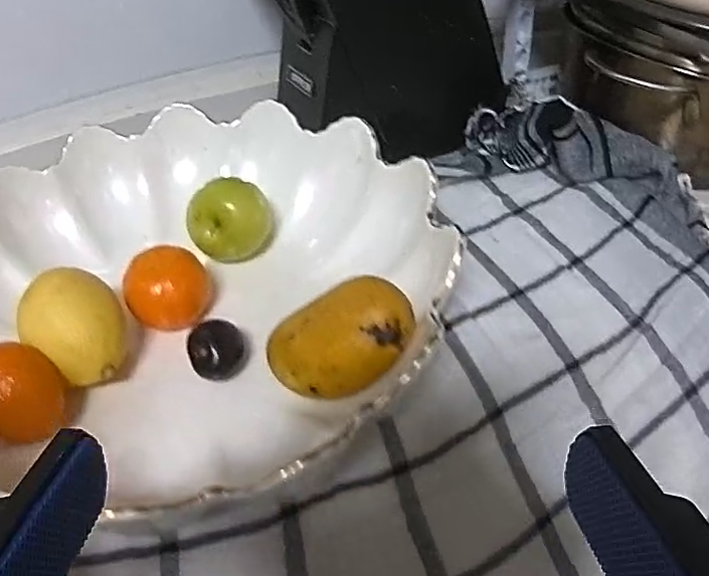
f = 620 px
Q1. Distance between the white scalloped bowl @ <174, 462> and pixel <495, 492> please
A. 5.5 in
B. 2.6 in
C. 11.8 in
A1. A.

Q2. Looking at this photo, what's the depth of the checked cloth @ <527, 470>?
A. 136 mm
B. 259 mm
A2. B.

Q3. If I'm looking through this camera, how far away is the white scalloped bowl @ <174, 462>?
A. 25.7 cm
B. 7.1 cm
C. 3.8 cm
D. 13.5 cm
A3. A.

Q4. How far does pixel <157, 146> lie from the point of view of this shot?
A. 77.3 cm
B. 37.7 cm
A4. B.

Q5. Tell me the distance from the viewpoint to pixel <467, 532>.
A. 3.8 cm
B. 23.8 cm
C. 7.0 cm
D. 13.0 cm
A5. B.

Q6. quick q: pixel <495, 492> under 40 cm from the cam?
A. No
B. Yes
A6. B.

